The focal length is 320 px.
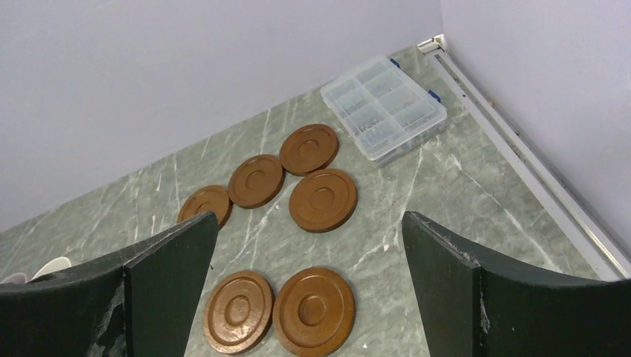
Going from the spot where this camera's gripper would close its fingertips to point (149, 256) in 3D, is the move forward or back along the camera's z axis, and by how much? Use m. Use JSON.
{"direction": "back", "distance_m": 0.057}

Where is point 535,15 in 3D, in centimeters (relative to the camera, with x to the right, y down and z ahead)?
(23.9, -18.0, 35.6)

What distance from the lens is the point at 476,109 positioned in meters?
0.505

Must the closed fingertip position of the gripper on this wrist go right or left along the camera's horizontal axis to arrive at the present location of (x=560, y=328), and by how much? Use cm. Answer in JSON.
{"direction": "right", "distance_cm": 4.6}

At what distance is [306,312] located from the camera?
414mm

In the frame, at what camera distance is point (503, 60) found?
0.458 metres

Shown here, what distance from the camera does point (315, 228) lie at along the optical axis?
1.552ft

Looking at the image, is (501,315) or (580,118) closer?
(501,315)

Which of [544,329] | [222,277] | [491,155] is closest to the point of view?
[544,329]

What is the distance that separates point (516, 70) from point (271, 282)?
0.448 m

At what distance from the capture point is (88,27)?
0.517 meters

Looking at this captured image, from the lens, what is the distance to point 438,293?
104mm

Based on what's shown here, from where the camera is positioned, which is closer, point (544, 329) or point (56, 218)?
point (544, 329)

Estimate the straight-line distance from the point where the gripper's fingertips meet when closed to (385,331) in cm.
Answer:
28.8

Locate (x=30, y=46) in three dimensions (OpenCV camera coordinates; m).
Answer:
(-0.474, -0.213, 0.521)

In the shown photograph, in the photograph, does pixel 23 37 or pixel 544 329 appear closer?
pixel 544 329

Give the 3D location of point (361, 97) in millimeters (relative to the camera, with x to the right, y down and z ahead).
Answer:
(68, -137, 552)

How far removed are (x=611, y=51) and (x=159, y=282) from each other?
0.383m

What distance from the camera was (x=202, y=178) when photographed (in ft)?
2.115

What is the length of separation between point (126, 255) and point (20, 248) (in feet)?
3.009

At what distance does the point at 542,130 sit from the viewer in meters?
0.427

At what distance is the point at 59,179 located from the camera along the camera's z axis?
0.728m

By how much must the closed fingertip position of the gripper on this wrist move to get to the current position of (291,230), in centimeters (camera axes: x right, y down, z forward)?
(-4.1, 6.4, 35.0)

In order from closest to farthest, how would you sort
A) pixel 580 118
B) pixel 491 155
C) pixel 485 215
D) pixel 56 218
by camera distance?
1. pixel 580 118
2. pixel 485 215
3. pixel 491 155
4. pixel 56 218

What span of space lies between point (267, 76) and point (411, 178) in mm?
356

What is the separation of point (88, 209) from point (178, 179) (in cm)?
24.8

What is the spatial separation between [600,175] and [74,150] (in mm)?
897
